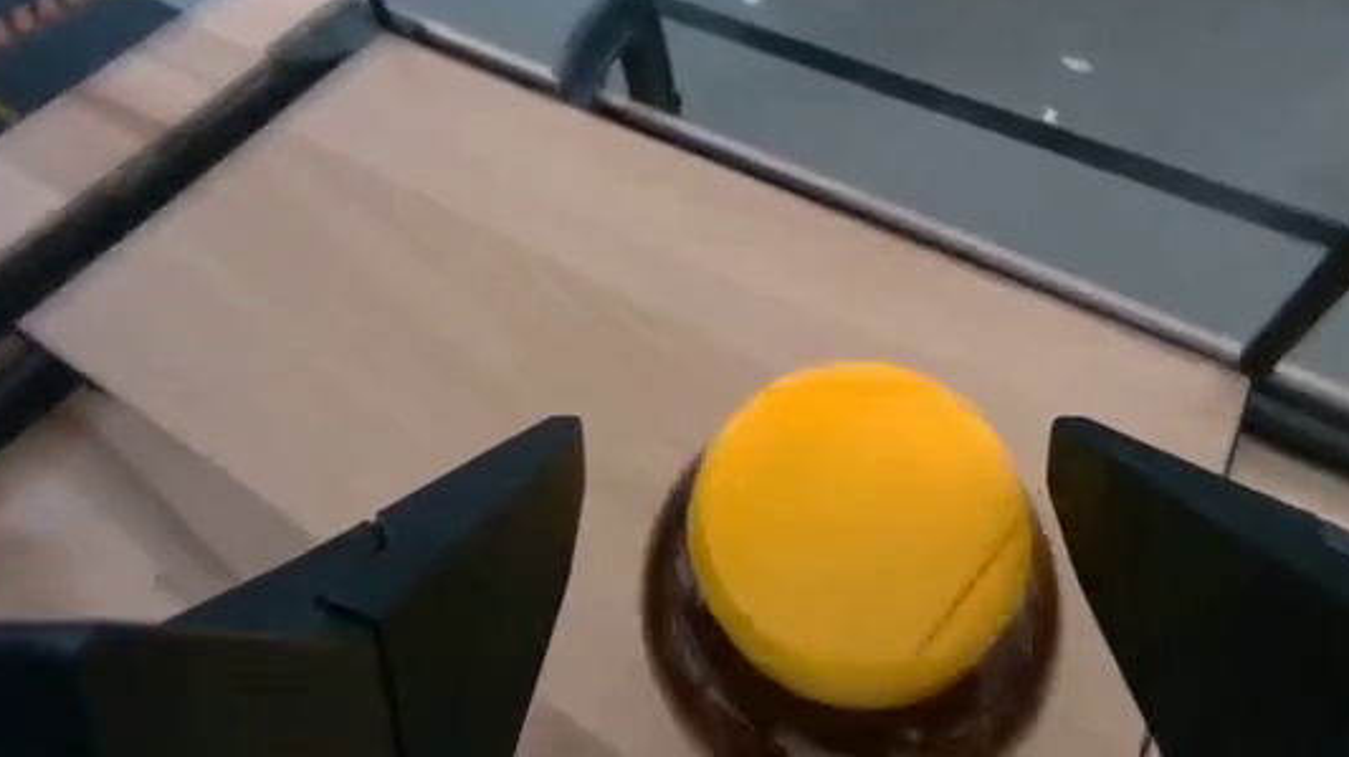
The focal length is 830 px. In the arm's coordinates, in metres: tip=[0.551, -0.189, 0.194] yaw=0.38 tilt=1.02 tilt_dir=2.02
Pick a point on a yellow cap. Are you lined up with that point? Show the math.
Yellow cap: at (859, 517)
Going straight down, the gripper lands at: (829, 478)
Offset right in the picture ~ 0.004 m
Offset up in the picture ~ -0.006 m
Picture right, in the arm's axes = (cos(yaw), sin(yaw)) = (cos(0.38), sin(0.38)) = (0.929, 0.371)
Picture up, in the arm's axes = (-sin(yaw), cos(yaw)) = (-0.371, 0.929)
Move = offset right * picture right + offset up * picture up = 0.004 * (0.929, 0.371) + (-0.006) * (-0.371, 0.929) = (0.006, -0.004) m
Target = tip + move = (0.551, -0.189) + (0.006, -0.004) = (0.557, -0.193) m
Distance to move = sqrt(0.006**2 + (-0.004)**2) = 0.007 m
Lined up (within 0.02 m)? 0.007 < 0.02, so yes
